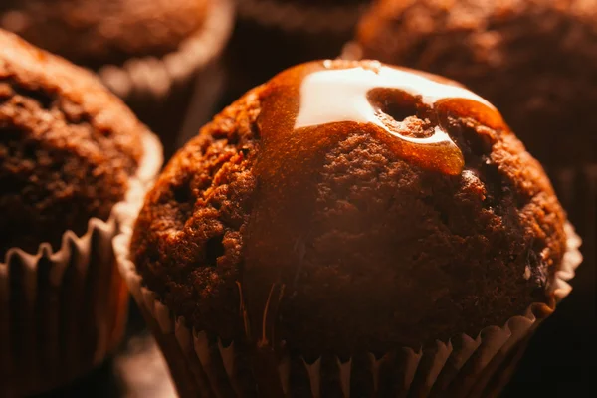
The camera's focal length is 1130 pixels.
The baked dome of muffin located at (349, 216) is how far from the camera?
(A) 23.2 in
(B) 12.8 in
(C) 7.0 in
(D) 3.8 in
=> (C)
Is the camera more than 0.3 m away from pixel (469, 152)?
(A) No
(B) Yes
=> (A)
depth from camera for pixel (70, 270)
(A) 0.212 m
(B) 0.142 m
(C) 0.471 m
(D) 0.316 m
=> (A)
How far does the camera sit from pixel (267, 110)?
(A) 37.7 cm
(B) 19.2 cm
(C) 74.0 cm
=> (B)
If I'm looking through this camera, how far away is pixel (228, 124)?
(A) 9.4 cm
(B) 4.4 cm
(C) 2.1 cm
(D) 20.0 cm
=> (D)
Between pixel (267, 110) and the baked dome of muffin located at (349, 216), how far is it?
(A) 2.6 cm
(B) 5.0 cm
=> (A)
